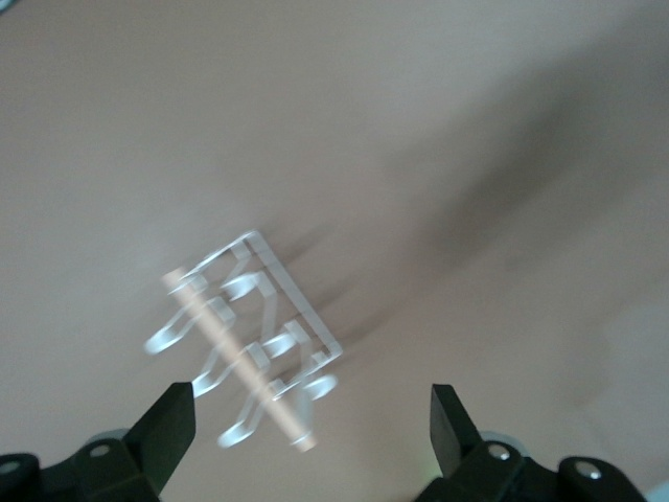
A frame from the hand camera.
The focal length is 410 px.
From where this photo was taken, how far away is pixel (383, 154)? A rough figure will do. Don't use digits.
fifty-eight centimetres
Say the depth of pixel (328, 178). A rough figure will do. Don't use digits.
fifty-eight centimetres
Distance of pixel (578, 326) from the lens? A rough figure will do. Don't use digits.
sixty-five centimetres
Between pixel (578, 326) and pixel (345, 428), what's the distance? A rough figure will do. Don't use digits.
forty-one centimetres
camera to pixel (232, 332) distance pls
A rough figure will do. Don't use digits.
sixty-one centimetres
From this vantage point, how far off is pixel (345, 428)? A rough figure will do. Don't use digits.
sixty-five centimetres
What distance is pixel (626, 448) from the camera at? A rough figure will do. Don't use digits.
sixty-nine centimetres
